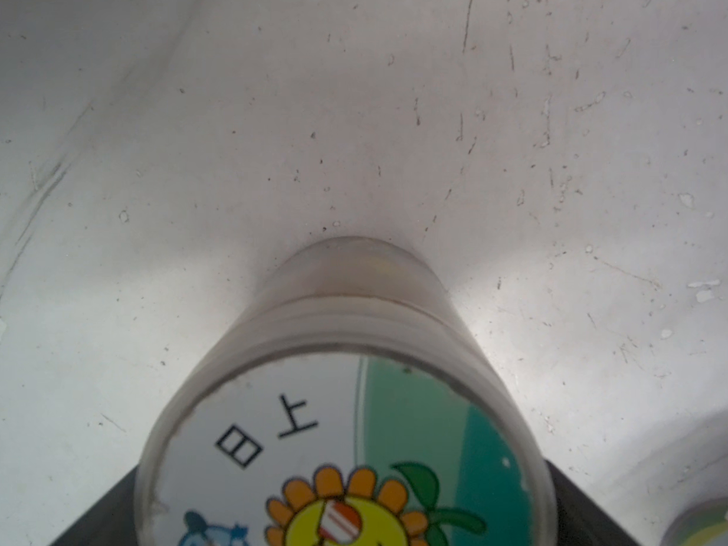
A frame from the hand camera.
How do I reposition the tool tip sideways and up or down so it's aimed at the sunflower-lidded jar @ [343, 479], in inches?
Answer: left: 0.0 inches, up: 0.8 inches
